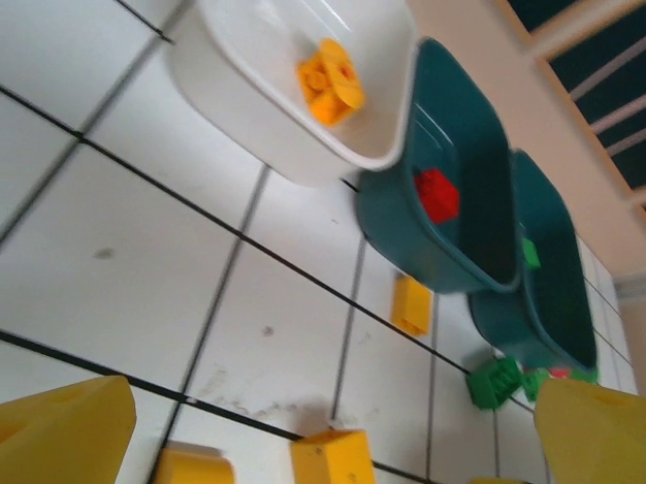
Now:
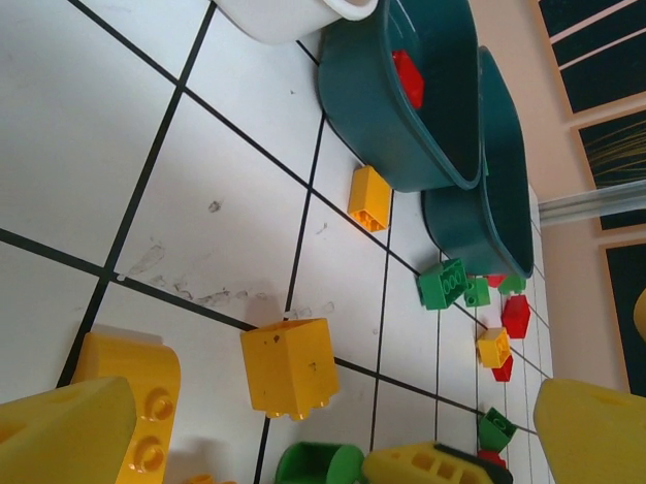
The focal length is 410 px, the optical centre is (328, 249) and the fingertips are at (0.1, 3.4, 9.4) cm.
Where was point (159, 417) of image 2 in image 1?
out of view
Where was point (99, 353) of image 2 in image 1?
[171, 468]
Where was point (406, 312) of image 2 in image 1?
[456, 413]
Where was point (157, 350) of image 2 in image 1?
[218, 462]
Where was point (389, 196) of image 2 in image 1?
[431, 301]
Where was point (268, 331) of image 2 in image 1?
[312, 443]
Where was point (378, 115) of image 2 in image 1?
[410, 236]
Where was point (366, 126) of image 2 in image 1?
[401, 245]
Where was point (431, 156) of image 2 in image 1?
[463, 267]
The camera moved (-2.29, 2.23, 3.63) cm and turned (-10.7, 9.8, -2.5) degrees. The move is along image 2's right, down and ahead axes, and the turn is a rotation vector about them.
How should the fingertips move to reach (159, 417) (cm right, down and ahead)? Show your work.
Same point in image 1: out of view, so can't triangulate
Depth by eye ≈ 14.4 cm
Right of the camera = (x − centre x) × depth ÷ focal length = (159 − 328) × 14.4 ÷ 410 = -5.9 cm
Down from the camera = (y − centre y) × depth ÷ focal length = (417 − 249) × 14.4 ÷ 410 = 5.9 cm
From the fingertips = (right, down, depth) − fingertips = (-5.9, 5.9, 14.4) − (0.1, 3.4, 9.4) = (-6.0, 2.5, 5.0) cm
Would the fingertips close on that exact spot? no
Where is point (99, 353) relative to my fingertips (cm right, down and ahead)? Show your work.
Same point in image 1: (171, 468)
Lens distortion: small
Corrected for the turn = (171, 468) rotated by (10.7, -9.8, 2.5) degrees = (92, 383)
Shift in y = 383 − 353 = 30 px
Pixels from centre = 383 − 249 = 134 px
Depth = (focal length × move down − pixels from centre × move ahead) ÷ shift = (410 × 2.23 − 134 × 3.63) ÷ 30 = (914.3 − 486.42) ÷ 30 = 427.88 ÷ 30 = 14.3 cm
Right of the camera = (x − centre x) × depth ÷ focal length = (99 − 328) × 14.3 ÷ 410 = -8.0 cm
Down from the camera = (y − centre y) × depth ÷ focal length = (353 − 249) × 14.3 ÷ 410 = 3.6 cm
From the fingertips = (right, down, depth) − fingertips = (-8.0, 3.6, 14.3) − (0.1, 3.4, 9.4) = (-8.1, 0.2, 4.9) cm
Would the fingertips close on that exact spot? no
